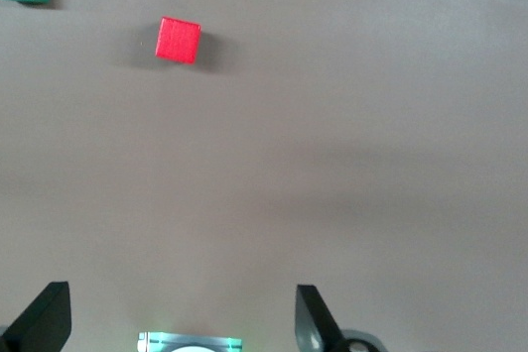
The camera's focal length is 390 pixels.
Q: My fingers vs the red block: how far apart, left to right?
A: 3.0 cm to the left
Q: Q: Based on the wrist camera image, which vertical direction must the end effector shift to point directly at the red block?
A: up
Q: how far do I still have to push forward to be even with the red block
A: 36.2 cm
